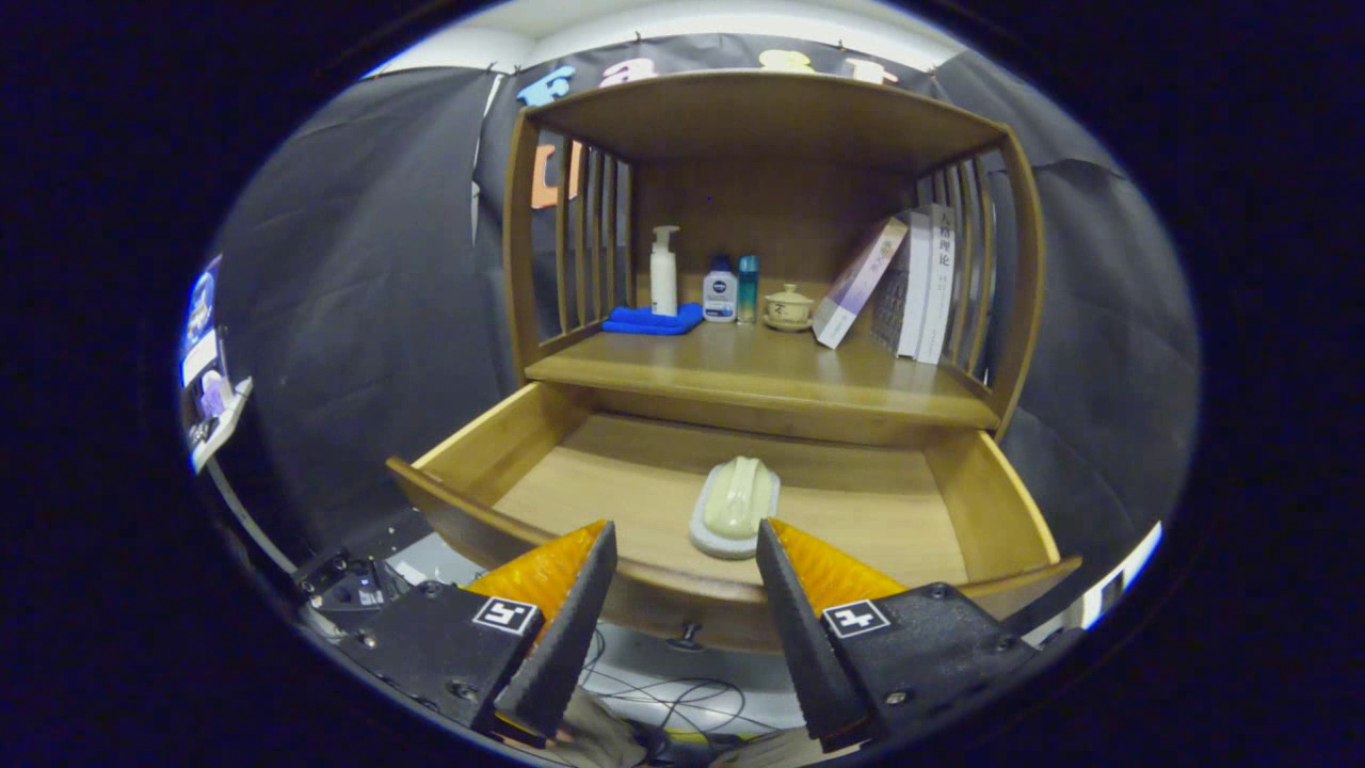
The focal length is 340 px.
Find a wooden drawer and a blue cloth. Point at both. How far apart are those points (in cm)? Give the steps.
Wooden drawer: at (551, 465), depth ≈ 37.8 cm
Blue cloth: at (632, 321), depth ≈ 53.3 cm
Gap in the image plane ≈ 23.9 cm
Depth gap = 53.3 - 37.8 = 15.5 cm
Distance = √(gap in the image plane² + depth gap²) = √(23.9² + 15.5²) = 28.5 cm
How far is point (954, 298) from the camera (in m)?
0.355
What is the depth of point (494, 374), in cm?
114.1
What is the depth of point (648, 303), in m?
0.672
